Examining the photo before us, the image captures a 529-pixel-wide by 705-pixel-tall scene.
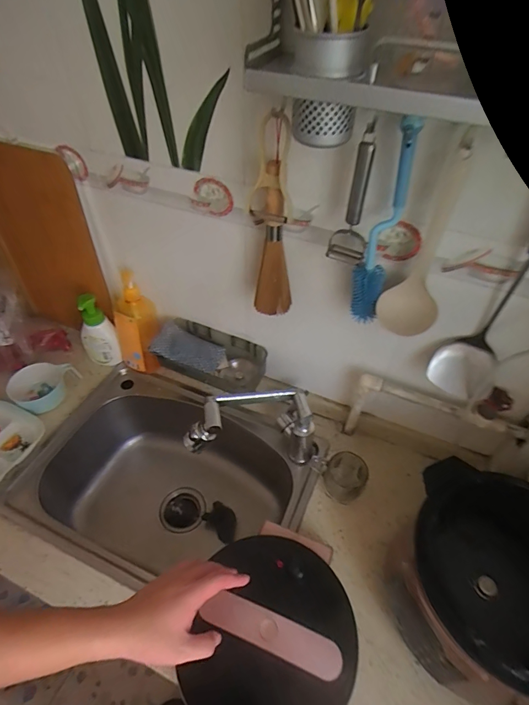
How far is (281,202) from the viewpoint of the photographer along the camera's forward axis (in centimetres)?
53.7

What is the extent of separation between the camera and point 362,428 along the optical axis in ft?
2.796

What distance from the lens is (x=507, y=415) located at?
2.177 ft

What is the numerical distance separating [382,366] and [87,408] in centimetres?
66.1

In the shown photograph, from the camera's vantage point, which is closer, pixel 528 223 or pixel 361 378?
pixel 528 223

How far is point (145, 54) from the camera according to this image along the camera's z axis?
51.3 cm

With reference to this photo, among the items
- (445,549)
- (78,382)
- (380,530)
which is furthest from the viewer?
(78,382)

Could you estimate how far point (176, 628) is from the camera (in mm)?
423

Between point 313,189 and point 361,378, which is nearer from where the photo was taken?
point 313,189

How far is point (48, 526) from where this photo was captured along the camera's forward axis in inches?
27.71

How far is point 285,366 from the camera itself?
0.857 m

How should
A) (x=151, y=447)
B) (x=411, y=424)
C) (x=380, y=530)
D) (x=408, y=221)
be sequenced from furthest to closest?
(x=151, y=447) → (x=411, y=424) → (x=380, y=530) → (x=408, y=221)

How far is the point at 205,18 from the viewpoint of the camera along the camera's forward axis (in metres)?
0.595

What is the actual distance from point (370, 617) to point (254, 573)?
202 millimetres

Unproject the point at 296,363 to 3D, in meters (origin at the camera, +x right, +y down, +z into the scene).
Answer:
(0.070, 0.025, 0.846)

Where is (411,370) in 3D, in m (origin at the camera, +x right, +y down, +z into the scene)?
(0.265, 0.033, 0.692)

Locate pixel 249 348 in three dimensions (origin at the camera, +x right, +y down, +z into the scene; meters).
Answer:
(-0.032, -0.009, 0.845)

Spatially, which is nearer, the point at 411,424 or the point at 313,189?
the point at 313,189

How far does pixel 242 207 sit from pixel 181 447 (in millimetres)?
667

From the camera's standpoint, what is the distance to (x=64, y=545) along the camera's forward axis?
2.234 feet

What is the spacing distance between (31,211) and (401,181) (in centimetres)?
82.0

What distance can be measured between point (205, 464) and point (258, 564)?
1.347 ft

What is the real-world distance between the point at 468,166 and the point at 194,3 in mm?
457
